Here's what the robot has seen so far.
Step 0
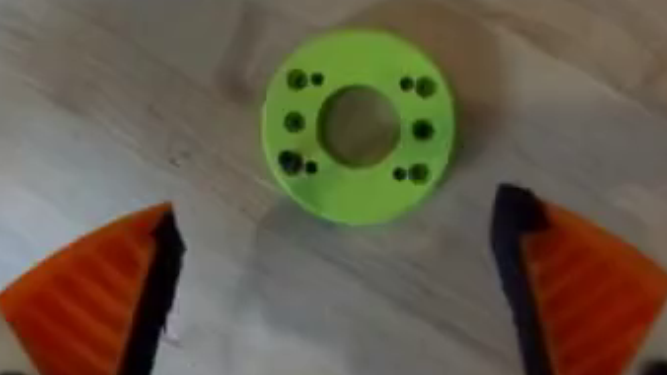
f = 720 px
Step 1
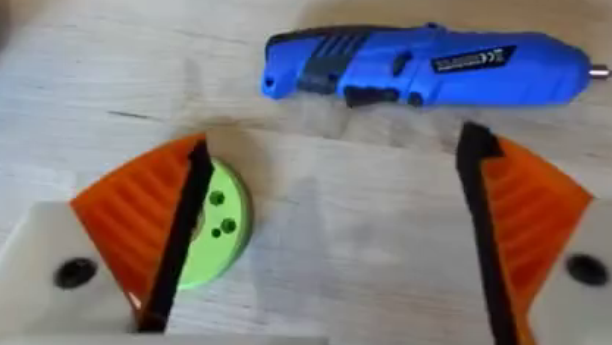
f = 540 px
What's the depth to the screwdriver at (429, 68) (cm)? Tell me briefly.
Depth: 32.1 centimetres.
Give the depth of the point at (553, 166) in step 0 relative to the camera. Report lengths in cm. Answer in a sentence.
I'd say 33.4 centimetres.
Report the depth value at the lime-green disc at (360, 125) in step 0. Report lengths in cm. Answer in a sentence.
Its depth is about 33.6 centimetres.
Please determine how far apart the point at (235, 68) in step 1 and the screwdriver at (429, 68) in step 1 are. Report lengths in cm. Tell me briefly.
Roughly 13.7 centimetres.
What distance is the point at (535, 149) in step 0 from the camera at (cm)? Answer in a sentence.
I'd estimate 33.4 centimetres.
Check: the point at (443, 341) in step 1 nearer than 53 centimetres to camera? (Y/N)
Y
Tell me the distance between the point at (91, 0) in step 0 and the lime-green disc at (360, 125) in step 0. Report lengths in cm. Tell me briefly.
Looks like 14.7 centimetres.
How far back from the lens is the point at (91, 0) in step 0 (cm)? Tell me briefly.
Estimated at 35.5 centimetres.
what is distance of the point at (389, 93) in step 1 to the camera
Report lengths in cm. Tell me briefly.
Depth: 33.4 centimetres.
